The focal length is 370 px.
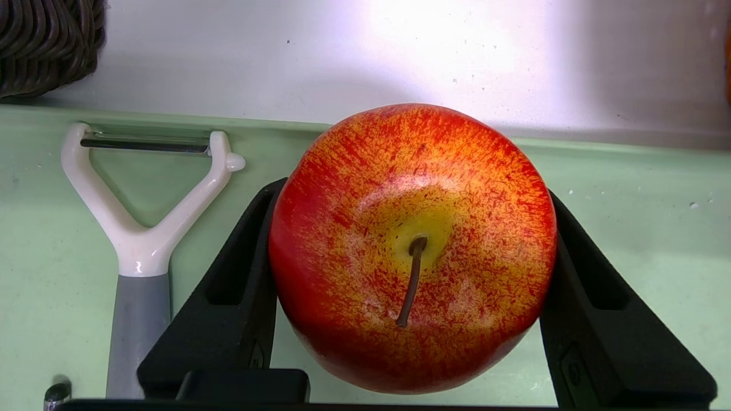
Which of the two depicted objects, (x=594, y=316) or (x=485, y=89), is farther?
(x=485, y=89)

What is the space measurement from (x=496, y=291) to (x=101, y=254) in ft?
0.556

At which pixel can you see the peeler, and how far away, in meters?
(142, 228), 0.155 meters

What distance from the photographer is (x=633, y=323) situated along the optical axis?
7.6 cm

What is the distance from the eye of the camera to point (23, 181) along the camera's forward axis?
6.52 inches

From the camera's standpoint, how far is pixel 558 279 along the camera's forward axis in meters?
0.092

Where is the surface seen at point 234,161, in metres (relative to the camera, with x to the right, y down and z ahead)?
(-0.056, -0.021, 0.156)

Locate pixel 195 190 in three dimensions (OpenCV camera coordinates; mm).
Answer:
(-71, -8, 152)

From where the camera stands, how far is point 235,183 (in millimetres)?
165

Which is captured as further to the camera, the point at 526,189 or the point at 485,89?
the point at 485,89

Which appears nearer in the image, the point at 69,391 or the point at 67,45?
the point at 67,45

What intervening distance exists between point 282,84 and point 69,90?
0.310ft

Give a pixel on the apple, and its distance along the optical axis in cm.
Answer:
(412,245), 8.6 cm

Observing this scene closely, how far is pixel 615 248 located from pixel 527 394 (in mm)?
76

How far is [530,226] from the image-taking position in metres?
0.088

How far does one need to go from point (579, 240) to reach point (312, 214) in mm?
70

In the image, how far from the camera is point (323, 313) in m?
0.087

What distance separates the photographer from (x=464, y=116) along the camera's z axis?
0.305 feet

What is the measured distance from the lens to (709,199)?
0.531 ft
